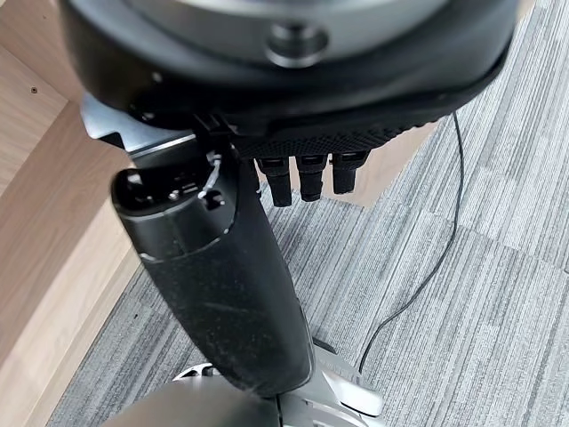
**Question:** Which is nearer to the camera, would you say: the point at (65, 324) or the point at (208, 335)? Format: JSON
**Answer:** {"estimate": "point at (208, 335)"}

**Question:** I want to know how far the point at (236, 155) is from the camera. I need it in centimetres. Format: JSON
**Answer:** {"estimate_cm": 7.0}

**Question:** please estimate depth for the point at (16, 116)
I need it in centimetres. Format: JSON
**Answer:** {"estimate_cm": 55.1}

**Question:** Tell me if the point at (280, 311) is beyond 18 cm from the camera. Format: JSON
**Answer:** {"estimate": false}

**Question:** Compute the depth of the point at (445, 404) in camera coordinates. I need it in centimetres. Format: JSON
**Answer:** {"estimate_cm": 50.3}

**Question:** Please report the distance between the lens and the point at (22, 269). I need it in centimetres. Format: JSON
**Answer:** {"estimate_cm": 54.6}

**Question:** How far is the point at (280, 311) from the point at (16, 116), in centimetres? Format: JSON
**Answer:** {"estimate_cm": 75.3}

